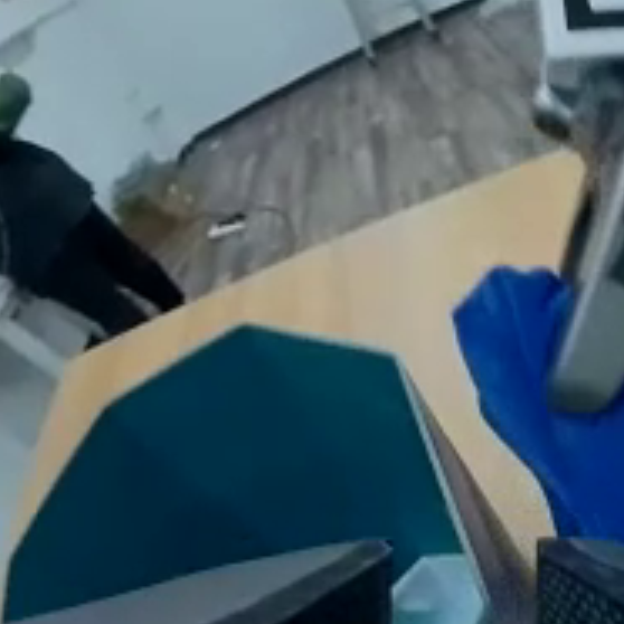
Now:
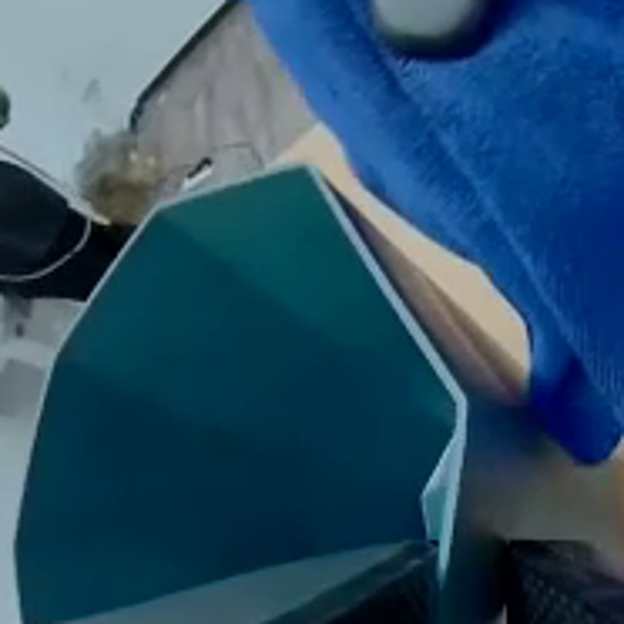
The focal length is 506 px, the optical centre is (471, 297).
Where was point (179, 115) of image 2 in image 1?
[227, 165]
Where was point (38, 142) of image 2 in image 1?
[88, 148]
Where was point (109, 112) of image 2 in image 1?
[163, 140]
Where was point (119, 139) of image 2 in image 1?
[164, 168]
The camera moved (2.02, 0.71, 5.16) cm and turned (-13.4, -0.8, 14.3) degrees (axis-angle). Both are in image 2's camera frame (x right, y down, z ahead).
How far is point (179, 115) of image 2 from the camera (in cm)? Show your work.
Match in image 1: (227, 165)
Lens distortion: too large to triangulate
Estimated depth: about 297.3 cm
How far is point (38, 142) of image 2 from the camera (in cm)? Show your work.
Match in image 1: (88, 148)
Lens distortion: too large to triangulate
Estimated depth: about 250.0 cm
